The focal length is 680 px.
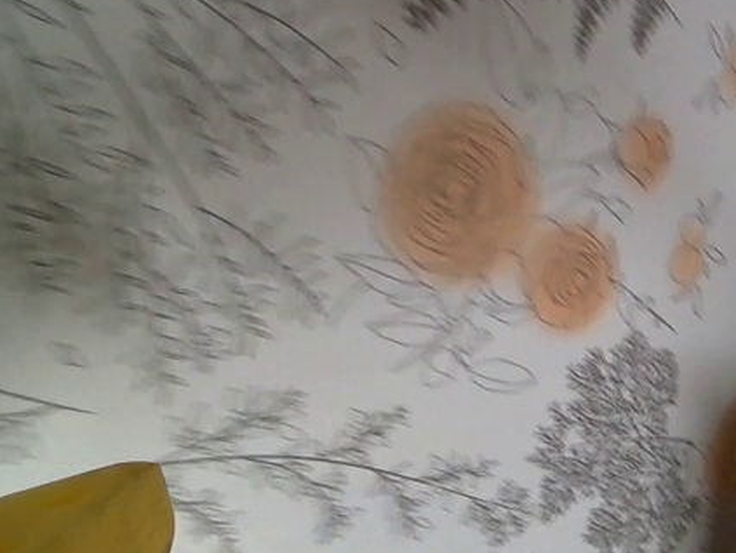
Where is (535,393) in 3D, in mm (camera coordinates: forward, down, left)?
(175, 31, -44)

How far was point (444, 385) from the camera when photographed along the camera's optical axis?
163 millimetres

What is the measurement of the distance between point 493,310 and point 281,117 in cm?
6.9

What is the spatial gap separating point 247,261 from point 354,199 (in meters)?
0.025

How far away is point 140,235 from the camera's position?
12.8 centimetres

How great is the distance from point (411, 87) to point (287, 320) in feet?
0.181

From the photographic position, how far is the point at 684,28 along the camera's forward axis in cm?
16.7

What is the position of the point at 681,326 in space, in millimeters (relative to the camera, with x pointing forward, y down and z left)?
(192, 15, -93)

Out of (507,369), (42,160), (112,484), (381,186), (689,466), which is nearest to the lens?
(112,484)

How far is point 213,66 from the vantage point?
12.6cm

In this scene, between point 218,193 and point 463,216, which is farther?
point 463,216

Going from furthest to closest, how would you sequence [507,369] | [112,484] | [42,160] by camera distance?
1. [507,369]
2. [42,160]
3. [112,484]

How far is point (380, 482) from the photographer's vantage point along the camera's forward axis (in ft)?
0.532

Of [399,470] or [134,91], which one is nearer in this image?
[134,91]

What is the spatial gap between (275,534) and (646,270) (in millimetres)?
116

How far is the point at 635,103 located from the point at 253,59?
0.098 metres

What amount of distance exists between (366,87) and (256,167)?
0.028m

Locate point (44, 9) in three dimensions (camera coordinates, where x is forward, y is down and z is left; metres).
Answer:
(0.114, -0.044, 0.052)

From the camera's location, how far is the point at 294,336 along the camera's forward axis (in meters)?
0.145

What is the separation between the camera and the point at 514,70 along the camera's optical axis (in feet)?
0.493

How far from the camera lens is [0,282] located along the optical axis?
122 mm

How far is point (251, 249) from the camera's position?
0.450ft

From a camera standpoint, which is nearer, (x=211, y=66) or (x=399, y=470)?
(x=211, y=66)
